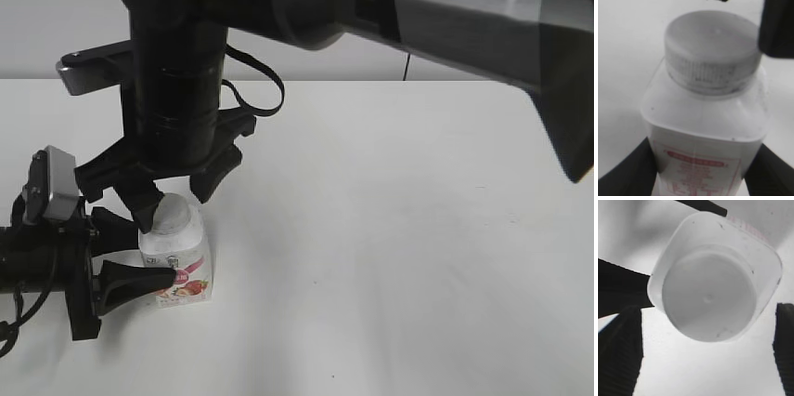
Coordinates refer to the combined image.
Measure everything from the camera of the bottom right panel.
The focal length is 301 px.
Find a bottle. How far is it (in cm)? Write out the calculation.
Position in the image: (759, 259)
Endpoints: (666, 248), (762, 310)
Span in pixels = sqrt((762 - 666)^2 + (310 - 248)^2) = 114 px
Real span: about 5.6 cm
Distance = focal length * real span / span in pixels = 301 * 5.6 / 114 = 14.8 cm
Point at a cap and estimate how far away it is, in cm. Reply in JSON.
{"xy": [709, 295], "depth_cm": 12.0}
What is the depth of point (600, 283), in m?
0.17
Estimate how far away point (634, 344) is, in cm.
10.8
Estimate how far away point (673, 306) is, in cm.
12.2
